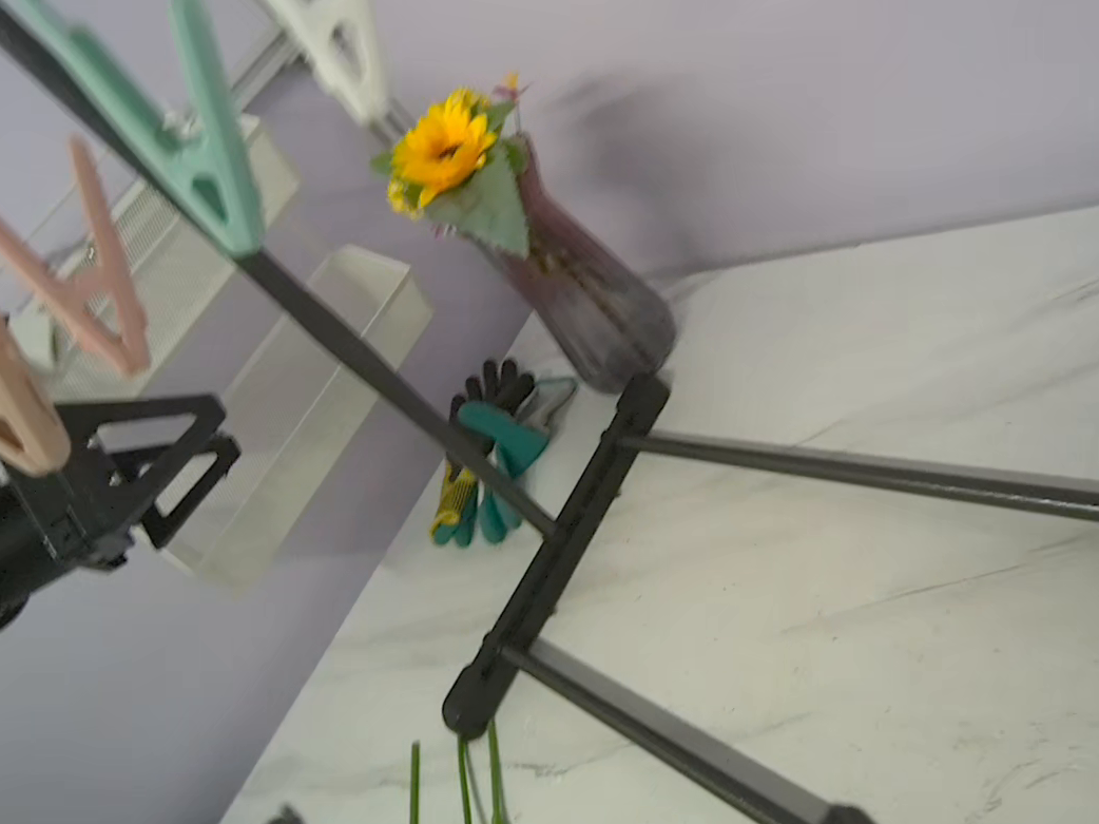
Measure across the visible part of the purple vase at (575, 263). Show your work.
Real span ~ 7.8 cm
Edge pixels: (529, 302), (600, 243)
Span in pixels = sqrt((600 - 529)**2 + (302 - 243)**2) = 92 px
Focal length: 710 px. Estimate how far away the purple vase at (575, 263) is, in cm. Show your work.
Depth = focal length * real span / span in pixels = 710 * 7.8 / 92 = 60.2 cm
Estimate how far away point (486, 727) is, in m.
0.54
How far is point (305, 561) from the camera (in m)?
0.80
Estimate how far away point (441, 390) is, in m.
0.89
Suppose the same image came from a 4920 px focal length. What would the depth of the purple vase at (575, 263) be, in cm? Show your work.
Depth = focal length * real span / span in pixels = 4920 * 7.8 / 92 = 417.1 cm
